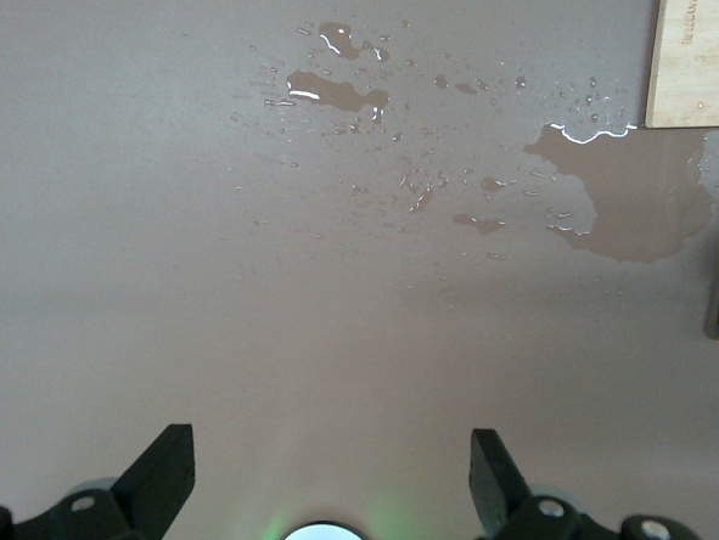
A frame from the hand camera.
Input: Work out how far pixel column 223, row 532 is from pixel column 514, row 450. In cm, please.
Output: Estimated: 44.8 cm.
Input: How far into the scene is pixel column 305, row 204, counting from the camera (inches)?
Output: 22.7 in.
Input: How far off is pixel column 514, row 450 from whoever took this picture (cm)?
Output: Close to 64.8 cm.
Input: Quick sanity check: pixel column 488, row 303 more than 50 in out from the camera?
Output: No
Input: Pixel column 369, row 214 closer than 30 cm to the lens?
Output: No
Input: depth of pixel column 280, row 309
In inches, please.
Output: Around 24.0 in.
